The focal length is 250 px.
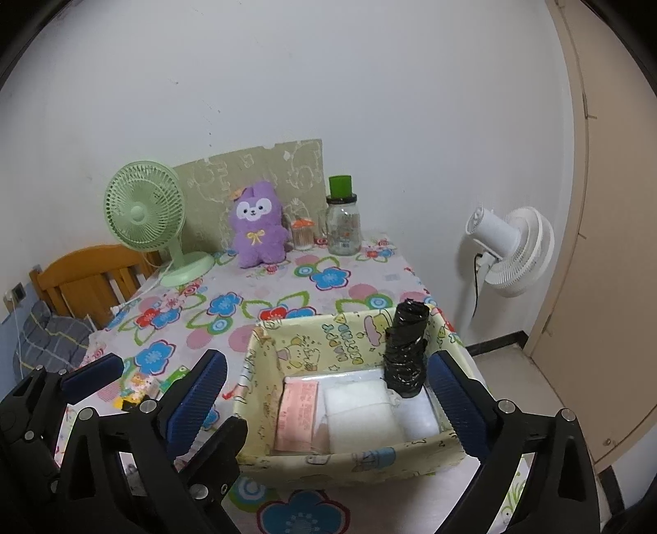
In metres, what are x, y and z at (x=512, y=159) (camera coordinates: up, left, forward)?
(0.416, -0.639, 0.618)

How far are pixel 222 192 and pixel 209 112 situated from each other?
9.48 inches

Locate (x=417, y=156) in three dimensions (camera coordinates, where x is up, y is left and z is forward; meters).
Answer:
(0.356, -0.259, 0.625)

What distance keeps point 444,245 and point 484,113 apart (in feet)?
1.56

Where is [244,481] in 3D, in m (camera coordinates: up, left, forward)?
(-0.203, 0.083, 0.188)

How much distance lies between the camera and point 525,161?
0.62m

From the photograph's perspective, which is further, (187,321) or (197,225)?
(197,225)

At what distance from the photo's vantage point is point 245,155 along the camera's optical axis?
0.59 meters

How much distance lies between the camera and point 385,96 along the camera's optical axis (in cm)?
53.5

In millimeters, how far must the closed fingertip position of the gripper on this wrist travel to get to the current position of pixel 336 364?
165

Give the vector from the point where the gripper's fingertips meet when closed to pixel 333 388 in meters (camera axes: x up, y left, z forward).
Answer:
(-0.072, -0.006, 0.112)

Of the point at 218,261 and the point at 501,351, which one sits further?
the point at 501,351

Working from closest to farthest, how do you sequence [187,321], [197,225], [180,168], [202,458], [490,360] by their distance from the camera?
1. [202,458]
2. [187,321]
3. [180,168]
4. [197,225]
5. [490,360]

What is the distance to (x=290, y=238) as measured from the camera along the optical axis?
2.153 feet

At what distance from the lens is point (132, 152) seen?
0.52 meters

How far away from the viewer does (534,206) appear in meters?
0.70

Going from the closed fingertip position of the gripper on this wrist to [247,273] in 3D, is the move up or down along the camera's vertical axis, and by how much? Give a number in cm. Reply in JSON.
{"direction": "up", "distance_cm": 5.5}

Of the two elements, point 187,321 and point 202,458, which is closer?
point 202,458

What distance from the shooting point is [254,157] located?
0.60 metres

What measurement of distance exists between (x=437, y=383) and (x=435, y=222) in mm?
737

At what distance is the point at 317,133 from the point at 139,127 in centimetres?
54.1

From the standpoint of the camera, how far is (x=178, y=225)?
1.602 feet

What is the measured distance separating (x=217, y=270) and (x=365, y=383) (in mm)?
501

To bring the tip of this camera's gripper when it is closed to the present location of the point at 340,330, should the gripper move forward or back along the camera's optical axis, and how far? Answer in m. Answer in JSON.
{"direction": "forward", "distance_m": 0.132}

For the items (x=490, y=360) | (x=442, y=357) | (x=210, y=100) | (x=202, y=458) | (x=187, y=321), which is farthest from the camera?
(x=490, y=360)

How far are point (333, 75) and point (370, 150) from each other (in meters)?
0.24

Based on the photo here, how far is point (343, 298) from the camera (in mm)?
456
